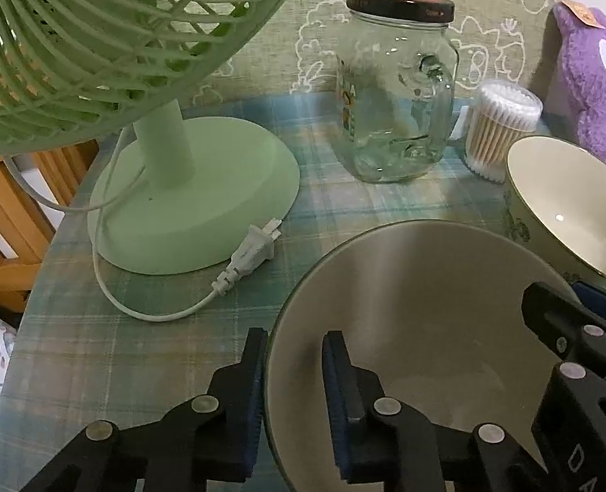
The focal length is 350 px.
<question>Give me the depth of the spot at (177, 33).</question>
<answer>0.093 m.</answer>
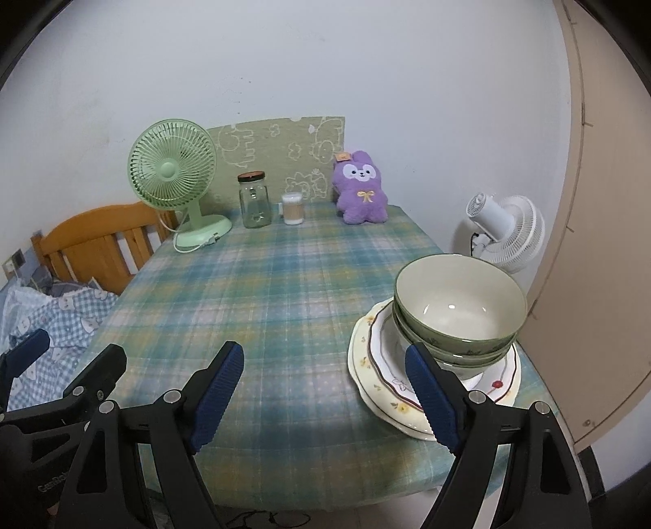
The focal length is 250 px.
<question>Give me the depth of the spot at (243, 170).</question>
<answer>0.668 m.</answer>
